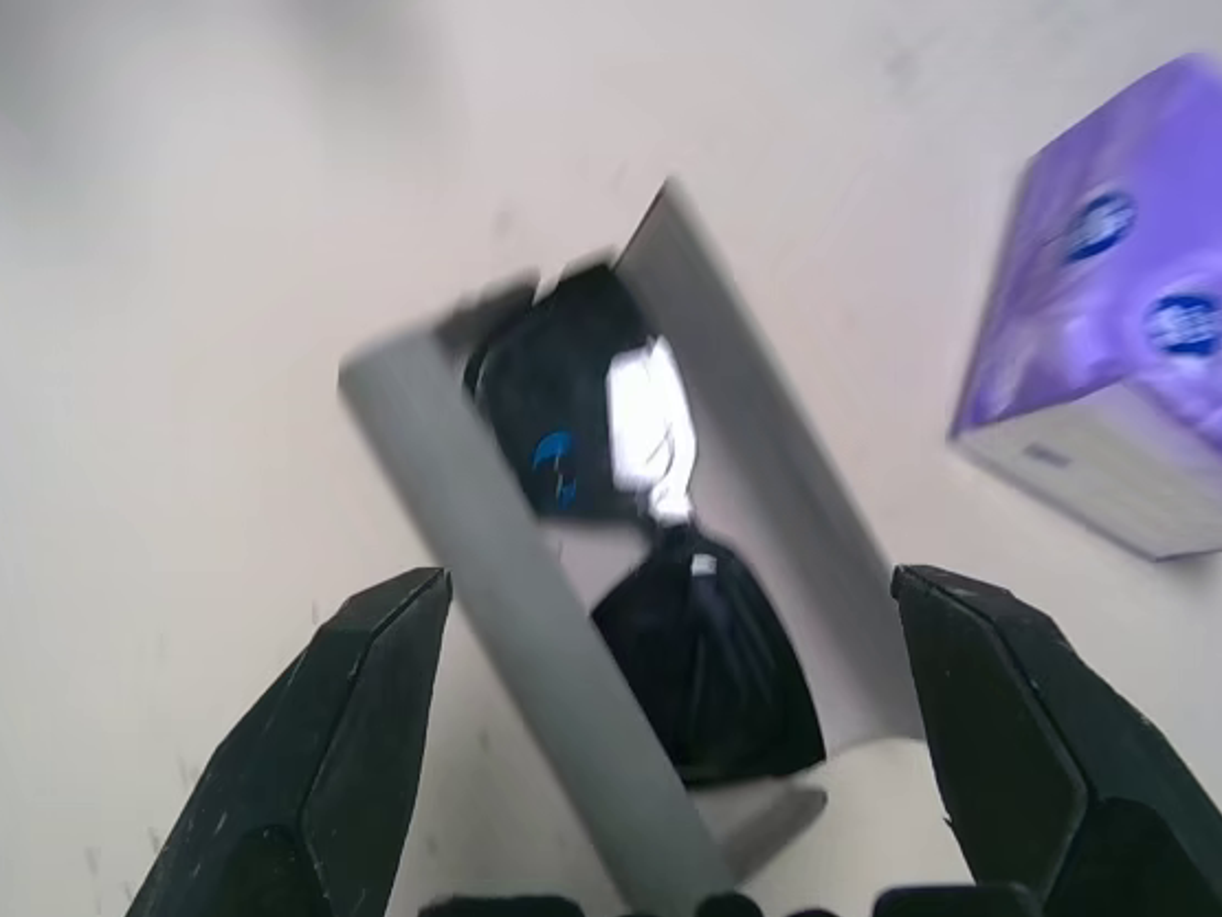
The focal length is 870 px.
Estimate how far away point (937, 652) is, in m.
0.111
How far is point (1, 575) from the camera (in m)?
0.181
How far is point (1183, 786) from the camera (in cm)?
7.7
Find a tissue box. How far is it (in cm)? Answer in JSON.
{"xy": [1132, 379], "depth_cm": 22.4}
